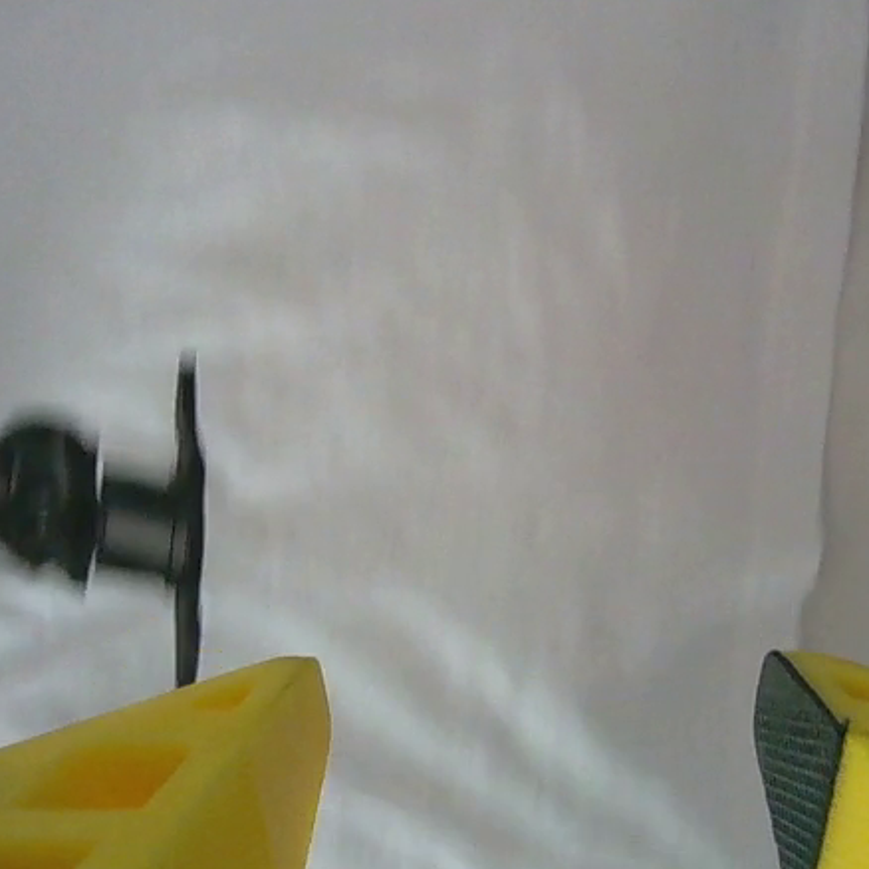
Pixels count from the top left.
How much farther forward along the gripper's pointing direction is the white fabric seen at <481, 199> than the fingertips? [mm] 182 millimeters.
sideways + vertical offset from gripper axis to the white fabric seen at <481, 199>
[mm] 18 millimeters to the left and 21 millimeters up.
